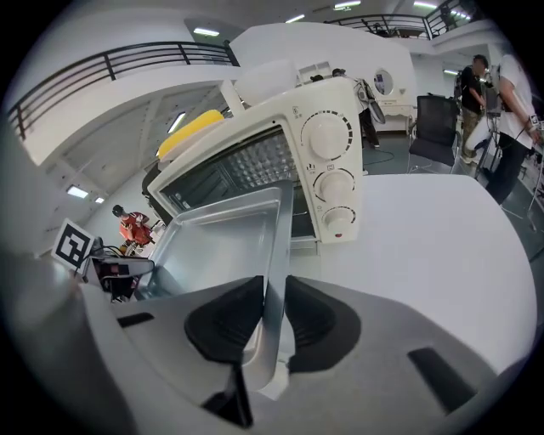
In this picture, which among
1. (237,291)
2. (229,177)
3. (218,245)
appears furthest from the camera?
(229,177)

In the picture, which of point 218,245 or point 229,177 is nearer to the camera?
point 218,245

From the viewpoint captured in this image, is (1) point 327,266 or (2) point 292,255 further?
(2) point 292,255

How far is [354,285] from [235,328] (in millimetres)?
214

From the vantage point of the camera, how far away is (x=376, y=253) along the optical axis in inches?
8.13

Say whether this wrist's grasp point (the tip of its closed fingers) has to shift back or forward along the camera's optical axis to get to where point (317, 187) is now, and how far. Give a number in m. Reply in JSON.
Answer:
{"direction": "forward", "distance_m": 0.055}

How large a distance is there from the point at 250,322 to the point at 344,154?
0.184m

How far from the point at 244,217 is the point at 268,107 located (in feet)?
0.476

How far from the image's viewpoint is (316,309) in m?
0.063

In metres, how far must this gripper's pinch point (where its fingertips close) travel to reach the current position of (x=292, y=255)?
0.185

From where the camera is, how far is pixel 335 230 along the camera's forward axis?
0.207m

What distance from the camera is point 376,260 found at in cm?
19.8

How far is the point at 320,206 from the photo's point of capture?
18.3 centimetres

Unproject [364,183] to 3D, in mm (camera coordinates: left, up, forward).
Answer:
(-293, 95, 357)

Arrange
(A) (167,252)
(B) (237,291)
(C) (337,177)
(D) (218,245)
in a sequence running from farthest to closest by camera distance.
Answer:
1. (A) (167,252)
2. (D) (218,245)
3. (C) (337,177)
4. (B) (237,291)

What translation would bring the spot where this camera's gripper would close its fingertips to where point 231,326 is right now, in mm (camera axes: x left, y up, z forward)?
(20, -19, -44)

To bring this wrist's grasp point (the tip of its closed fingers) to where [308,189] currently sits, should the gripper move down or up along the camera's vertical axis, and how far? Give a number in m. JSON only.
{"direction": "up", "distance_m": 0.085}

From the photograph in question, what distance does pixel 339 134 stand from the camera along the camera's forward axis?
0.359ft

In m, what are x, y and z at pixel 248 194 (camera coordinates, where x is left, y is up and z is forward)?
(0.036, 0.027, 0.180)

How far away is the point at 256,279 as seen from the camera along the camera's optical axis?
0.318ft

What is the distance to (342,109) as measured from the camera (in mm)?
93

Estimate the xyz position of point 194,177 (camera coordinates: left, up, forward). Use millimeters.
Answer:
(241, 105, 345)

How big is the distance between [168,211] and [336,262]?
414 mm

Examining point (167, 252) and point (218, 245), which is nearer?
point (218, 245)

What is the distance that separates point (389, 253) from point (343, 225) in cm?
12.6

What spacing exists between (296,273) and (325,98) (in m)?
0.278

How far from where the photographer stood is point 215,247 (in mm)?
175
